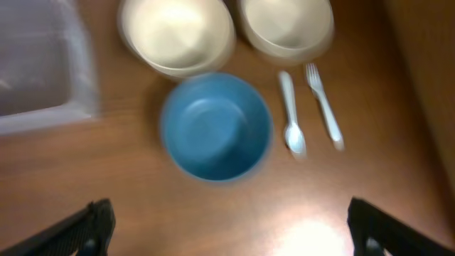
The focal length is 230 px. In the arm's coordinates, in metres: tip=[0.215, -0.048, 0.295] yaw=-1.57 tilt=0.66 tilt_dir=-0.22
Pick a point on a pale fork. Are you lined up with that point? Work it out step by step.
Pale fork: at (313, 78)
Where the gripper would land if lowered vertically: (195, 185)
Gap right in the image ≈ 0.231 m
Gap up in the image ≈ 0.210 m
Image right, in the arm's axes = (cos(yaw), sin(yaw)) = (cos(-1.57), sin(-1.57)) = (0.001, -1.000)
Image up, in the arm's axes = (-sin(yaw), cos(yaw)) = (1.000, 0.001)
Move = gap right × image right + gap up × image up = 0.231 × (0.001, -1.000) + 0.210 × (1.000, 0.001) = (0.210, -0.231) m
Target = tip + move = (0.215, -0.048) + (0.210, -0.231) = (0.425, -0.279) m
Length of the move = √(0.210² + (-0.231)²) = 0.312 m
Lined up (within 0.02 m)? 0.312 ≥ 0.02, so no
